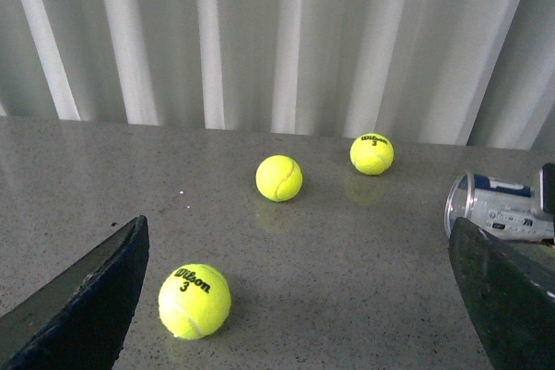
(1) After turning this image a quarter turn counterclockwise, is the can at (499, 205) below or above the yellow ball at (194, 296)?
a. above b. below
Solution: a.
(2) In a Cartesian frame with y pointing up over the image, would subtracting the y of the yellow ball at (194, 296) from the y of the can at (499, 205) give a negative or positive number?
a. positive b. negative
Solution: a.
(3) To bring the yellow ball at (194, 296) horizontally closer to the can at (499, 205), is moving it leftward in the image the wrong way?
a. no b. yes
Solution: b.
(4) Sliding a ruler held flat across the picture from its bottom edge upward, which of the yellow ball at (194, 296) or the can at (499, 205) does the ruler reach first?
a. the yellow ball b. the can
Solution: a.
